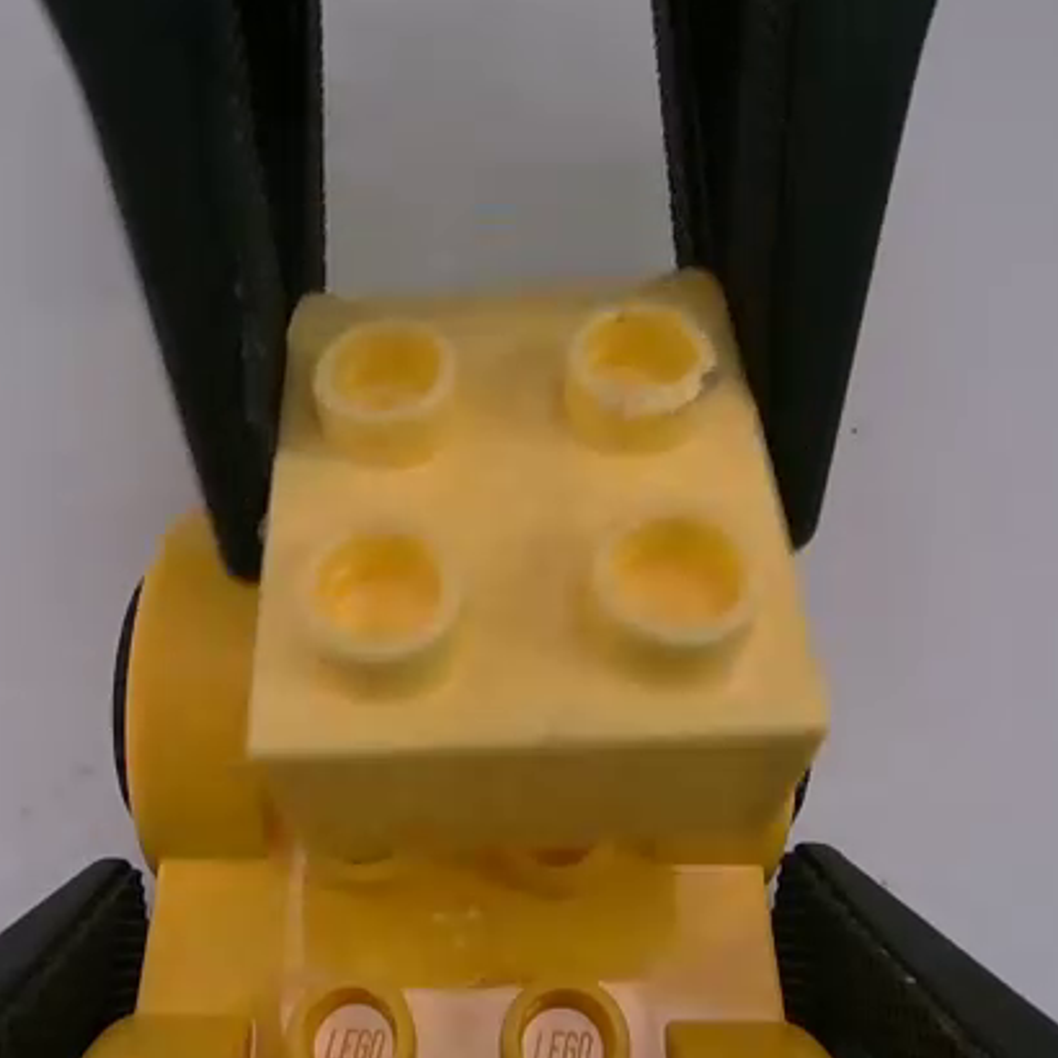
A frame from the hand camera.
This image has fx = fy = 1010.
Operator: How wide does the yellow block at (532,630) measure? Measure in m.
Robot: Approximately 0.032 m.
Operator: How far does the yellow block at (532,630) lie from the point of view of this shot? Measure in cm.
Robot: Approximately 5.9 cm.
